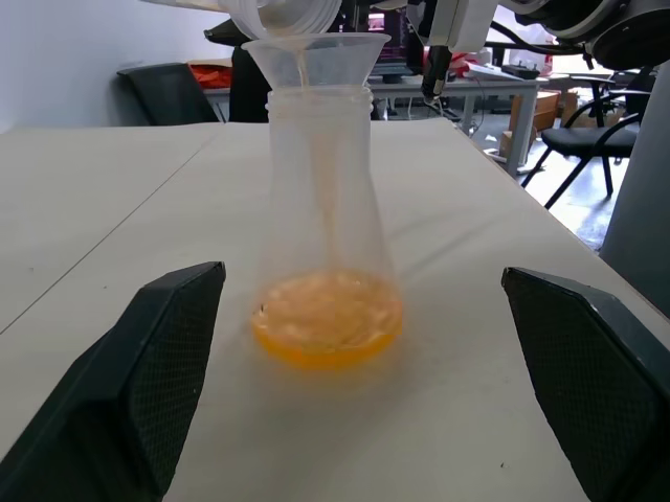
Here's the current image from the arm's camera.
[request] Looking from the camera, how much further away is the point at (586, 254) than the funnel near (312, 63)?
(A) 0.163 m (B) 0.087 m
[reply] A
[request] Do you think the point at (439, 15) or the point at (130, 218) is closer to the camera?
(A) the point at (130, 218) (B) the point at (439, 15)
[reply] B
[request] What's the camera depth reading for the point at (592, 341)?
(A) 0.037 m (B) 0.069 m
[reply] B
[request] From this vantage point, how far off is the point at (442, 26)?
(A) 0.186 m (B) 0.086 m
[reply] A
